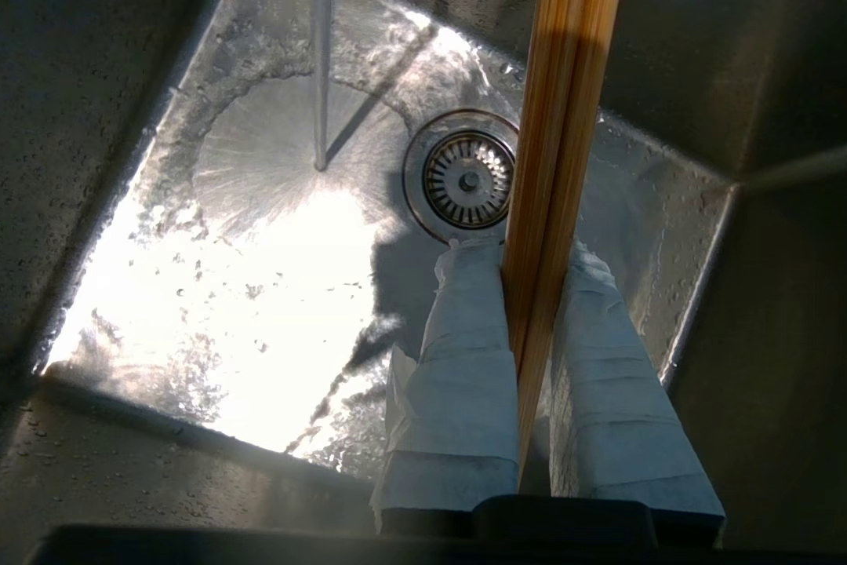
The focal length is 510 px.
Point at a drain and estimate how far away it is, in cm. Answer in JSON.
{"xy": [458, 162], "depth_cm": 43.8}
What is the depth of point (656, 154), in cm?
47.7
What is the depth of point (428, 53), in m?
0.434
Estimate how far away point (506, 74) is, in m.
0.449
